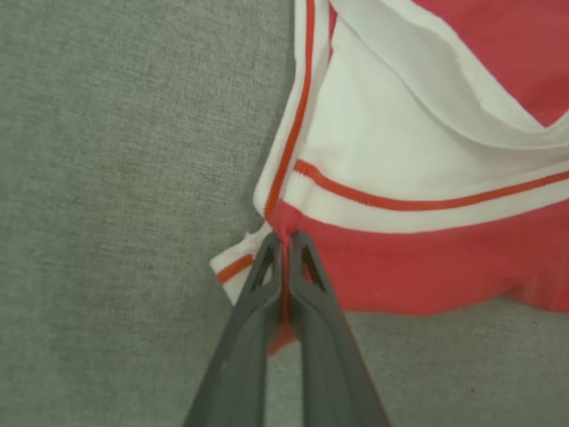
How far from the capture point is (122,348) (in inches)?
3.69

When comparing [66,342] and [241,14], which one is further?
[241,14]

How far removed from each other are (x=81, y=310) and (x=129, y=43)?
3.34 inches

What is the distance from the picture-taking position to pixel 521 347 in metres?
0.144

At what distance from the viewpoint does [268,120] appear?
0.118 m

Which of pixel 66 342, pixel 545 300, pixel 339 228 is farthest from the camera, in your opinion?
pixel 545 300

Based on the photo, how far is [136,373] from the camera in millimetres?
94

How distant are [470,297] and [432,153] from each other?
0.207 ft

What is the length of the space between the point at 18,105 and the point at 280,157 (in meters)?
0.080

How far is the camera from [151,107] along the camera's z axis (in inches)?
4.18

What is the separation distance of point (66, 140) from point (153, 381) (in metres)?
0.076

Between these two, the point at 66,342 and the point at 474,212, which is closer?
the point at 66,342

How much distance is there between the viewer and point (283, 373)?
0.362 ft

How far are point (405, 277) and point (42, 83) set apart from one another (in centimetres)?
14.0

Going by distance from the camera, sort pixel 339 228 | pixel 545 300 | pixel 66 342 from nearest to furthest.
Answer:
1. pixel 66 342
2. pixel 339 228
3. pixel 545 300

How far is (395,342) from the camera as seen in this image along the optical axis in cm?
12.4

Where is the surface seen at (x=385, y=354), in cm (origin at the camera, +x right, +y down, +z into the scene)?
(3.8, 5.3, 12.2)

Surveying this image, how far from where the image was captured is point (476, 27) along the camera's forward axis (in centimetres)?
15.5

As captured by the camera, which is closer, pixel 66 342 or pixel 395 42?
pixel 66 342

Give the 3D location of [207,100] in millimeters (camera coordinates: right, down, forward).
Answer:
(-26, -38, 112)

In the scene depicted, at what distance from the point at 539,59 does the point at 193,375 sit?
215 millimetres

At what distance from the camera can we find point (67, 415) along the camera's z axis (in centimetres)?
8.7

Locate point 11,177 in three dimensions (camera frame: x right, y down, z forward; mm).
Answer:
(-77, -10, 91)
